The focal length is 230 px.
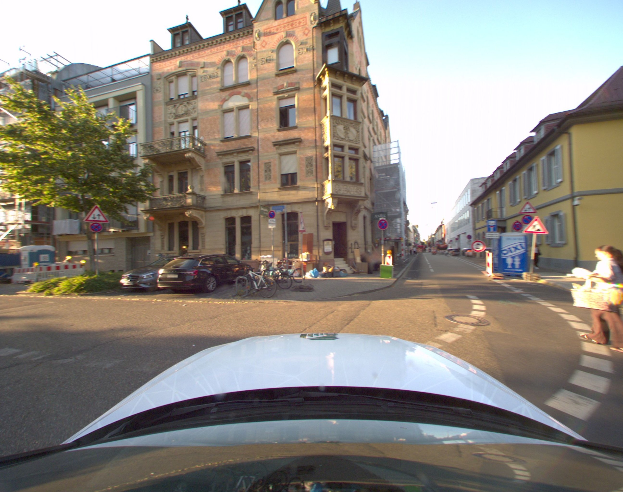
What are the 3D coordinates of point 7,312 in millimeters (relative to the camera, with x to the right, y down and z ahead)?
(-9141, 1998, 6906)

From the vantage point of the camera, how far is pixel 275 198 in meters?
14.9

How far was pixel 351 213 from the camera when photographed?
14.9 m

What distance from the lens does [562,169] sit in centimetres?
1318

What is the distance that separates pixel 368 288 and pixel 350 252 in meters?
6.07

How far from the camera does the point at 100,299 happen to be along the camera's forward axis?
8.85m

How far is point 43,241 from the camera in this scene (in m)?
20.7

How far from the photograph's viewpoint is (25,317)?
613cm

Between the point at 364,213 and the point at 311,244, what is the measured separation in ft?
16.6

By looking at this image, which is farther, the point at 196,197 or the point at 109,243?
the point at 109,243

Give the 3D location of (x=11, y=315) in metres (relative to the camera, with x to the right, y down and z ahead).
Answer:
(-8.39, 1.94, 6.42)

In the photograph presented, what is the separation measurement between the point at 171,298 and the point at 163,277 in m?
0.79

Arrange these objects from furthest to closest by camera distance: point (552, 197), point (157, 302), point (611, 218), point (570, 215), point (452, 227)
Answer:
point (452, 227)
point (552, 197)
point (570, 215)
point (611, 218)
point (157, 302)

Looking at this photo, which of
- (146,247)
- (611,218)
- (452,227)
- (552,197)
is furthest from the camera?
(452,227)

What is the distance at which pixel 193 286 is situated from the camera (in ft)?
27.6

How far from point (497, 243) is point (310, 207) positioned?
10.1 meters

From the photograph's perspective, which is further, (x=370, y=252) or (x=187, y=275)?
(x=370, y=252)

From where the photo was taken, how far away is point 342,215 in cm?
1495

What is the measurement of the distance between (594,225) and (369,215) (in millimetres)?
11941

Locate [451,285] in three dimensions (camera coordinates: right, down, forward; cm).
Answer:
(543, 164, 933)

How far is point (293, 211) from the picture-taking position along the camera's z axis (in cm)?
1454

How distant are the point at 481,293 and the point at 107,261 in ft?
81.0
